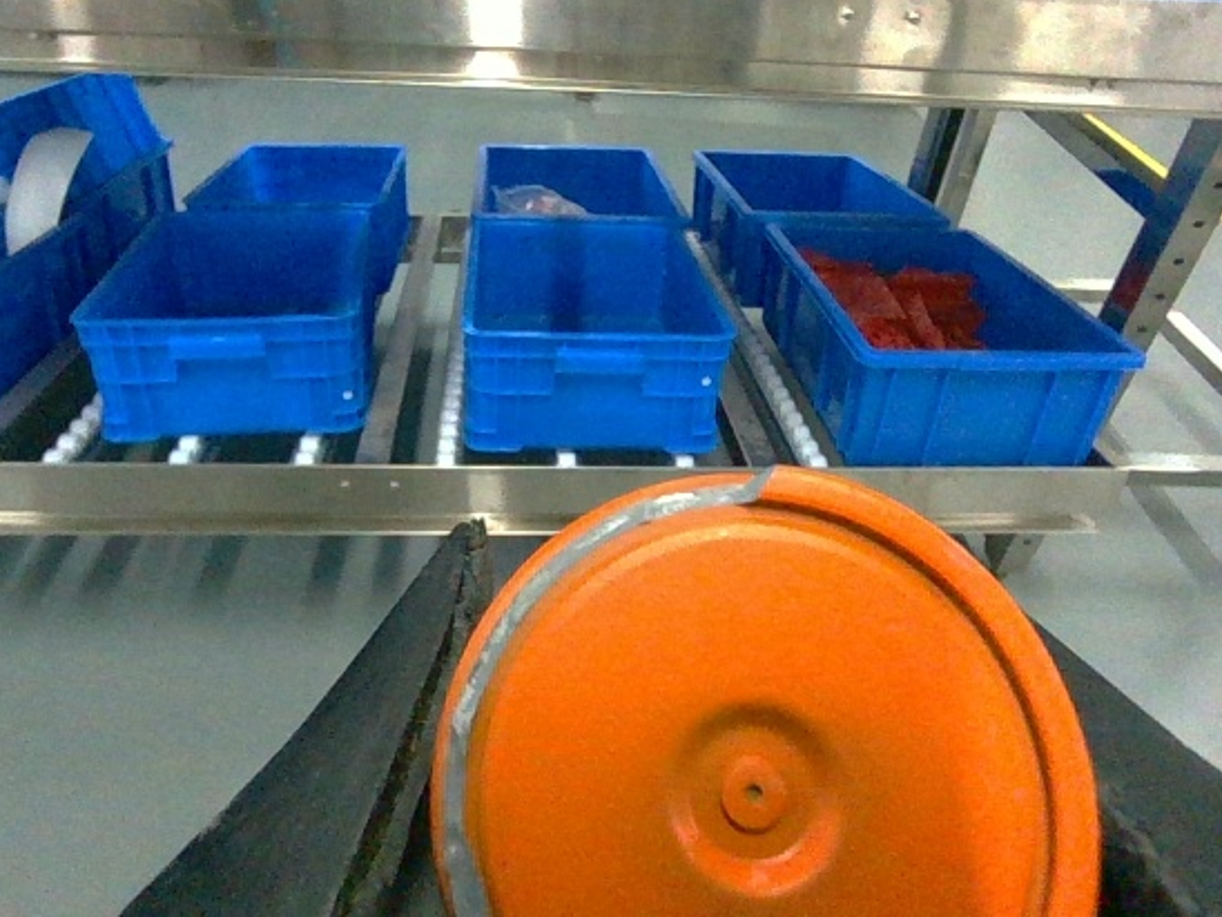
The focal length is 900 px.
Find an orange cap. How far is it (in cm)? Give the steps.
Location: (761, 728)
Edge pixels: (449, 691), (1067, 691)
Apparent size = 1067 - 449 = 618 px
Real size ~ 4.5 cm
Depth = focal length * real size / apparent size = 900 * 4.5 / 618 = 6.6 cm
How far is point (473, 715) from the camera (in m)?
0.07
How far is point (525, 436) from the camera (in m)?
1.10
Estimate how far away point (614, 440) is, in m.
1.12
